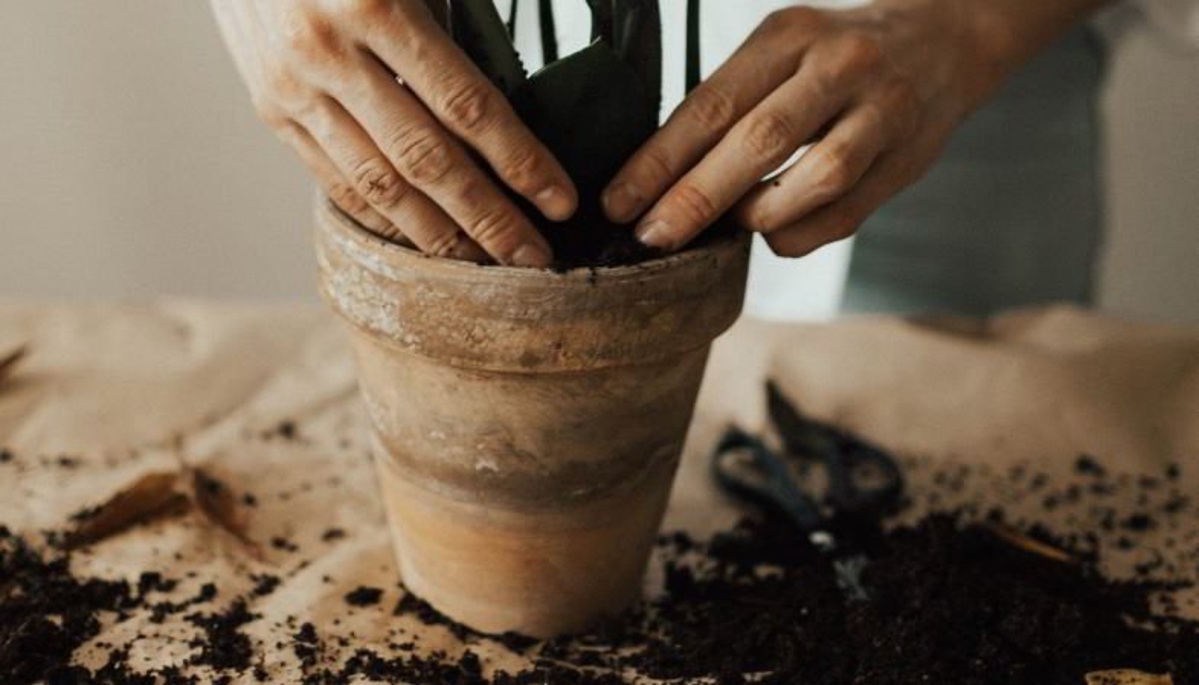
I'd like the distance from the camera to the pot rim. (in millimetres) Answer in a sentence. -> From the viewpoint of this photo, the pot rim is 681 mm away.
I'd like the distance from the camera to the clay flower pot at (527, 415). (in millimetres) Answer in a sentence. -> From the viewpoint of this photo, the clay flower pot at (527, 415) is 713 mm away.
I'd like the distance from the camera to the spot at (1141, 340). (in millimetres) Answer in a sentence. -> From the viewpoint of this photo, the spot at (1141, 340) is 988 mm away.
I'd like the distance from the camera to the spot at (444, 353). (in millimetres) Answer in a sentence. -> From the viewpoint of this photo, the spot at (444, 353) is 697 mm away.
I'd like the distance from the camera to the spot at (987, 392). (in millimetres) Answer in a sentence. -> From the viewpoint of this photo, the spot at (987, 392) is 961 mm away.
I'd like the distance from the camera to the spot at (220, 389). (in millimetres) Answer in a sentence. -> From the viewpoint of this photo, the spot at (220, 389) is 937 mm away.
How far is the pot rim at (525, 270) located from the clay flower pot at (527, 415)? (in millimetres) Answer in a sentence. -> The segment joining the pot rim at (525, 270) and the clay flower pot at (527, 415) has a length of 62 mm.
